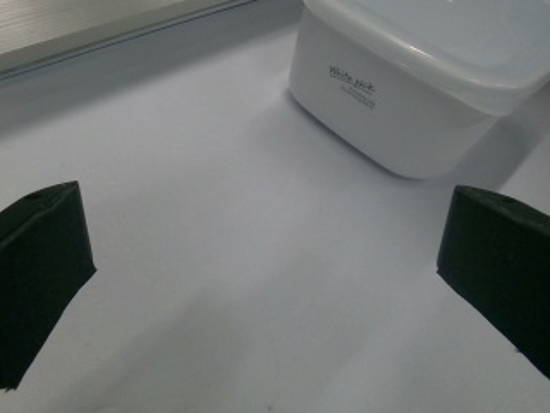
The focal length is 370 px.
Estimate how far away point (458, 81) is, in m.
0.140
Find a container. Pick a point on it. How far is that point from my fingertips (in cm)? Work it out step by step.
Where the fingertips would meet: at (272, 213), depth ≈ 11.2 cm
Container: at (415, 69), depth ≈ 14.7 cm
Forward = object depth − fingertip depth = 14.7 − 11.2 = 3.5 cm
Right of the fingertips ≈ 6.0 cm
Down from the fingertips ≈ -5.6 cm
Total distance = √(forward² + right² + down²) = √(3.5² + 6.0² + (-5.6)²) = 8.9 cm
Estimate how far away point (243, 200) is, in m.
0.175
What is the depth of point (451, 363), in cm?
13.8
